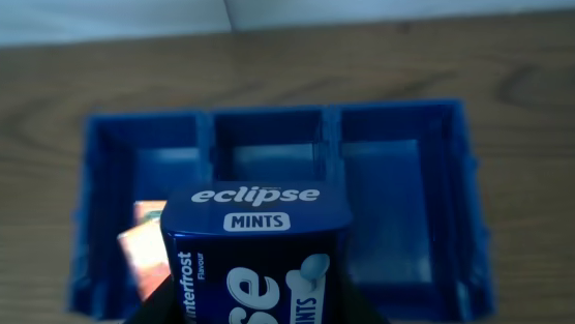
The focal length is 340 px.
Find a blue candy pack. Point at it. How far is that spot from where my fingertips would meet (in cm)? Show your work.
Where the fingertips would meet: at (267, 270), depth ≈ 9.9 cm
Blue candy pack: at (254, 234), depth ≈ 6.1 cm
Ahead = object depth − fingertip depth = 6.1 − 9.9 = -3.8 cm
Right of the fingertips ≈ -0.2 cm
Down from the fingertips ≈ -1.8 cm
Straight-line distance = √(ahead² + right² + down²) = √((-3.8)² + (-0.2)² + (-1.8)²) = 4.2 cm
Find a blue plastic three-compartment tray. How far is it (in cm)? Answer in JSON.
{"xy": [384, 148], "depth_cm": 32.7}
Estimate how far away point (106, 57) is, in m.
0.380
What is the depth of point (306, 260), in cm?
6.3
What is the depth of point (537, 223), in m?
0.306
